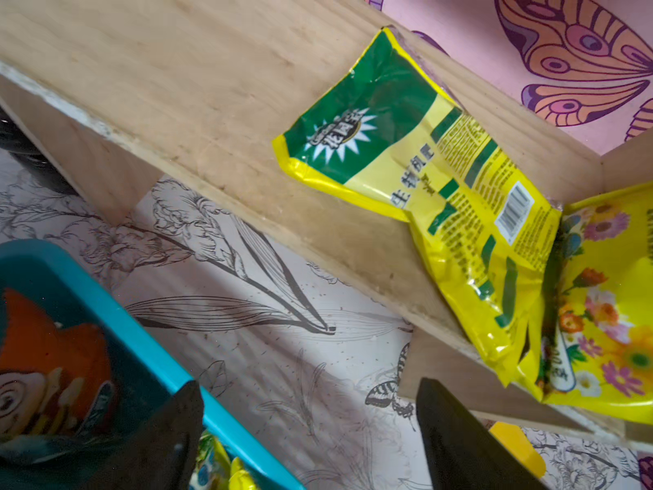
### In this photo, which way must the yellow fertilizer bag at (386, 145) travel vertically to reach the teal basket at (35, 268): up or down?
down

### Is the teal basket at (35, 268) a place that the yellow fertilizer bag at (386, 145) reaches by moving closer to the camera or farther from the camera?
farther

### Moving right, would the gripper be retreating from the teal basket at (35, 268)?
yes

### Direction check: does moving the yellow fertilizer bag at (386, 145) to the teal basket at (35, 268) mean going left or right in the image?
left

